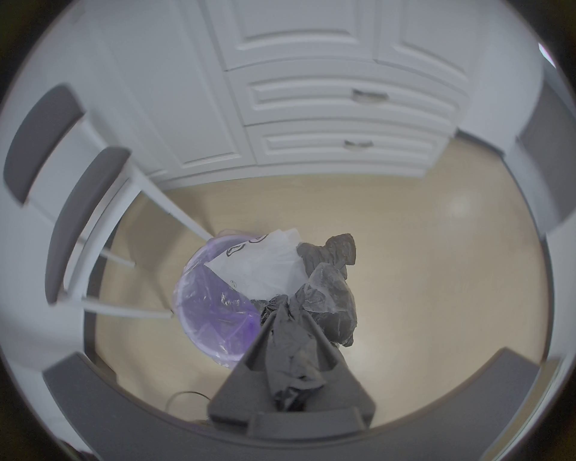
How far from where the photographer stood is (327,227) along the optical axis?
0.551m

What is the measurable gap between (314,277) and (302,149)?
0.553 m

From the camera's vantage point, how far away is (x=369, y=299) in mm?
430

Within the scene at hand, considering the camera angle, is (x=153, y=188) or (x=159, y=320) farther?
(x=159, y=320)

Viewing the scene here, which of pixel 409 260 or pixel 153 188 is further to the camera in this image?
pixel 409 260

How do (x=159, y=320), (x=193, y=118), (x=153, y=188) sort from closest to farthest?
(x=153, y=188)
(x=193, y=118)
(x=159, y=320)

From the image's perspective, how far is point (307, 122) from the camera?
44.0 centimetres

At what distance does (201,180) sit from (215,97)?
43.4 cm

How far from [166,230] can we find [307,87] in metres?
0.803

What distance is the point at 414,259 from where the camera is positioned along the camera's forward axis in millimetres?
460

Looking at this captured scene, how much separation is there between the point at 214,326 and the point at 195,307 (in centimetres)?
5.4

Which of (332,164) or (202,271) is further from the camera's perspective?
(332,164)

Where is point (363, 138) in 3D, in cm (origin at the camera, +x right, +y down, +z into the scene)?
(27.2, -33.2, 47.9)

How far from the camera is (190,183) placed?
714mm

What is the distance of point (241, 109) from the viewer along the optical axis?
396 mm

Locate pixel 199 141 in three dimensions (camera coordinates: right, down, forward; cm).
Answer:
(-33.5, -33.7, 48.9)

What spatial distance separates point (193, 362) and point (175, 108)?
854 millimetres

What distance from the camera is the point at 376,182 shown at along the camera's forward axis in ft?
2.012

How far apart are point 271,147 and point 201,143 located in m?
0.273

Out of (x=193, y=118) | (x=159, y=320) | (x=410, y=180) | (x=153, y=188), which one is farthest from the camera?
(x=410, y=180)

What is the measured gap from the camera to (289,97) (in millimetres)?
365

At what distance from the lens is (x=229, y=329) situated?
26.0cm

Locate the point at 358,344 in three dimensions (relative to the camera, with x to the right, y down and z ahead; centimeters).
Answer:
(21.1, 33.8, 37.6)
